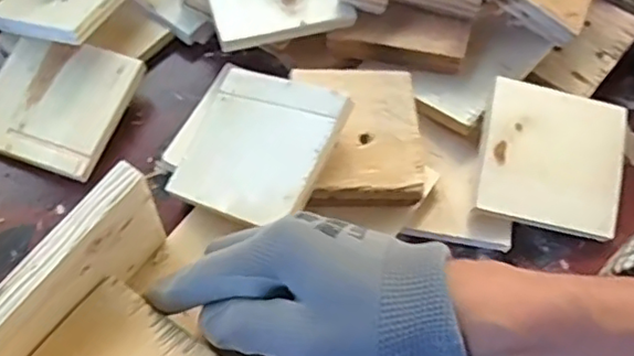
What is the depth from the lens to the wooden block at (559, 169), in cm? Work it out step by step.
Opposite edges: (479, 143), (622, 175)
True size across the line of sight: about 9.2 cm
Apparent size = sqrt((622 - 479)^2 + (175 - 143)^2) = 147 px
Focal length: about 640 px
Depth = focal length * true size / apparent size = 640 * 9.2 / 147 = 40.1 cm
